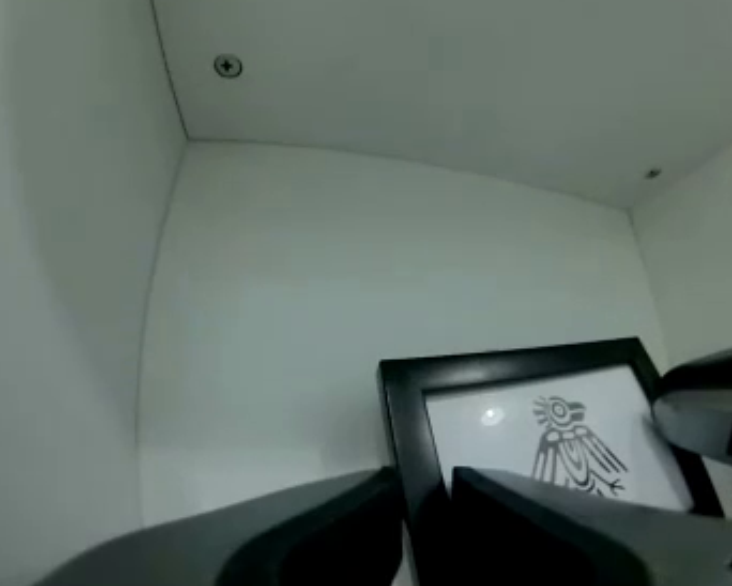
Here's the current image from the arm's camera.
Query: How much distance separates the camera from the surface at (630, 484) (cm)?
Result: From the viewpoint of this photo, the surface at (630, 484) is 10.1 cm away.
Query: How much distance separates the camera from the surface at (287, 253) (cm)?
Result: From the viewpoint of this photo, the surface at (287, 253) is 18.2 cm away.
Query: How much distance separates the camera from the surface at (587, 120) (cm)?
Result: From the viewpoint of this photo, the surface at (587, 120) is 16.5 cm away.
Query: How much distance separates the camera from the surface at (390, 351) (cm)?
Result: From the viewpoint of this photo, the surface at (390, 351) is 17.2 cm away.
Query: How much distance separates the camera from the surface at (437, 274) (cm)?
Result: From the viewpoint of this photo, the surface at (437, 274) is 19.2 cm away.
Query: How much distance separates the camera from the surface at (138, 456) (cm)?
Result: From the viewpoint of this photo, the surface at (138, 456) is 13.6 cm away.
